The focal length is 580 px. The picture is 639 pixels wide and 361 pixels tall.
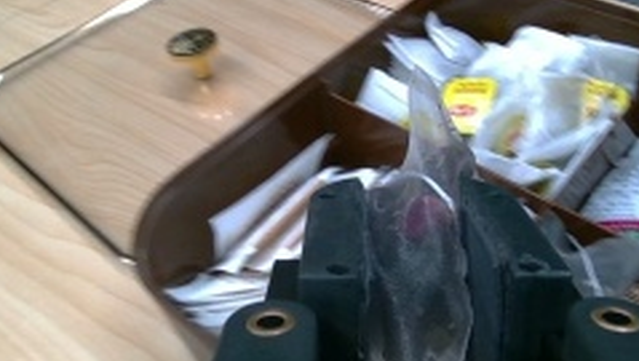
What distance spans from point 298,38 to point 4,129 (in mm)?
203

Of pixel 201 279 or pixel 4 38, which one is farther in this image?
pixel 4 38

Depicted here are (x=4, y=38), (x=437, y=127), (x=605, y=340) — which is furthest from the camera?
(x=4, y=38)

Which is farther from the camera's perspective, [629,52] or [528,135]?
[629,52]

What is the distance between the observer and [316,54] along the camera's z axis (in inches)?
15.75

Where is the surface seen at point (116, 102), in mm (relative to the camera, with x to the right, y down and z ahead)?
(-133, -51, 393)

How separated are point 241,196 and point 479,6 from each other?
18.0 cm

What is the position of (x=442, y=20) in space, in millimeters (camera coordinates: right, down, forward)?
(73, -94, 339)

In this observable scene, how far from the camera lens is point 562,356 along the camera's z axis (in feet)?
0.227

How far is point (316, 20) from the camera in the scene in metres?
0.429

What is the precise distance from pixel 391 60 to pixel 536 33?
7.9 cm

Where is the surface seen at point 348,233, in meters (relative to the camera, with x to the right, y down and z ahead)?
(0.005, 0.008, 0.086)

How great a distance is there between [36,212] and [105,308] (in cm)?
8.7

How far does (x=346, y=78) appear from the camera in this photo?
295 millimetres

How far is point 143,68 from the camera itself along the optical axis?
418 mm

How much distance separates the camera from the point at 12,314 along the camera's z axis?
0.289 m

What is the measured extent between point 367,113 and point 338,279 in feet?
0.659

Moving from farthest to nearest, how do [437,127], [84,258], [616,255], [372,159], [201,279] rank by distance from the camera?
1. [84,258]
2. [372,159]
3. [201,279]
4. [616,255]
5. [437,127]

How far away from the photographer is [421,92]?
0.108 m

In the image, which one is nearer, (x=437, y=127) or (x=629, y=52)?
(x=437, y=127)

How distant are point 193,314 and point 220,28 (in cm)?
27.7

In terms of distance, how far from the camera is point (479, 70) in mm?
297

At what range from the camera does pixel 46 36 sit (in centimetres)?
46.7
